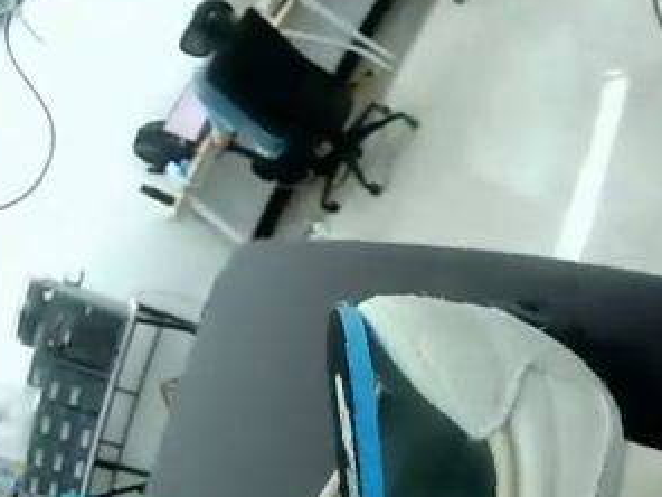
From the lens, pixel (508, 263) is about 0.25 m away.
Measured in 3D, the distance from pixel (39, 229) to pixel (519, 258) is 2.95 m.
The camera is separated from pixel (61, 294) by 2.25 m.
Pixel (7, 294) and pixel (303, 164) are 1.96 m apart.
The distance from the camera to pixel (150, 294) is 2.80 m.
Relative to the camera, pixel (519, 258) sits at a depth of 0.24 m.
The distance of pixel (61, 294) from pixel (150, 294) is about 0.65 m.
